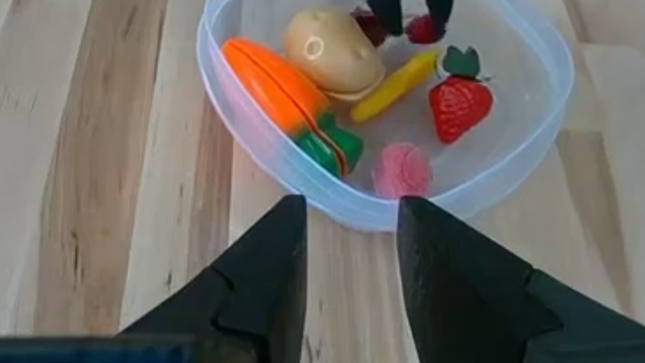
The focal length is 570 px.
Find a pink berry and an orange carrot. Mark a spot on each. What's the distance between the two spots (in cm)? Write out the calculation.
Pink berry: at (404, 170), depth: about 27.7 cm
Orange carrot: at (279, 92), depth: about 27.3 cm
Gap across the image: about 7.1 cm
Depth gap = 27.7 - 27.3 = 0.4 cm
Total distance = sqrt(gap across the image^2 + depth gap^2) = sqrt(7.1^2 + 0.4^2) = 7.1 cm
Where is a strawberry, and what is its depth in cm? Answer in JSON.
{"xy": [458, 107], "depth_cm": 29.8}
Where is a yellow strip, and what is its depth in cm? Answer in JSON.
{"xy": [393, 85], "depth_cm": 31.3}
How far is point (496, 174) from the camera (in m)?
0.285
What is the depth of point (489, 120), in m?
0.330
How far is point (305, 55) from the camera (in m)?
0.288
